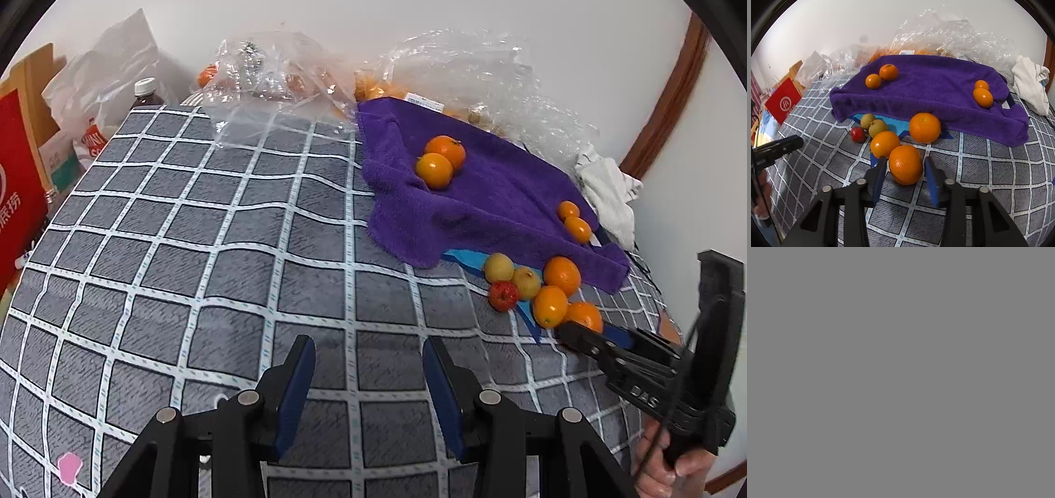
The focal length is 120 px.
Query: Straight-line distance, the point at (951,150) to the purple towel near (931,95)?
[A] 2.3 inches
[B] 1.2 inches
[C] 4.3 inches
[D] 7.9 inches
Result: [C] 4.3 inches
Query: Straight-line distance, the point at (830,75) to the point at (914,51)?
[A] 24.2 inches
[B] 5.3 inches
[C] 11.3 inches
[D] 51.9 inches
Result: [C] 11.3 inches
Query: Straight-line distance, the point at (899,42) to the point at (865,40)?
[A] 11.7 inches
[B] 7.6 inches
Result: [B] 7.6 inches
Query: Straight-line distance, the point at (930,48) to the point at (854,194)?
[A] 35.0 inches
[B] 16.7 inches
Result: [B] 16.7 inches
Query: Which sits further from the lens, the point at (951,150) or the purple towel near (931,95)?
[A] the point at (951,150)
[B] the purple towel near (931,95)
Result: [B] the purple towel near (931,95)
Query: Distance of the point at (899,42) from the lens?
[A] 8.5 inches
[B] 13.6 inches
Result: [B] 13.6 inches
